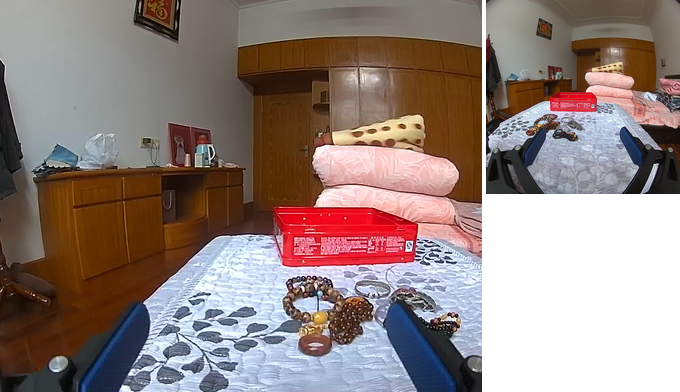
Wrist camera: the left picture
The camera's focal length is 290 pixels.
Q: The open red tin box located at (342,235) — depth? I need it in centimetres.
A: Its depth is about 43.4 centimetres.
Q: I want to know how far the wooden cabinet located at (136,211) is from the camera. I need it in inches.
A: Its depth is about 70.8 inches.
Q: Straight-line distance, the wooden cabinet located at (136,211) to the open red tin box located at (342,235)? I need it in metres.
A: Roughly 1.606 metres.
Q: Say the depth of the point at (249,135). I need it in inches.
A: 175.3 inches, roughly.
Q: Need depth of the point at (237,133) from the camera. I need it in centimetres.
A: The depth is 412.9 centimetres.
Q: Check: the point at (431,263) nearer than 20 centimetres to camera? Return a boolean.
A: false
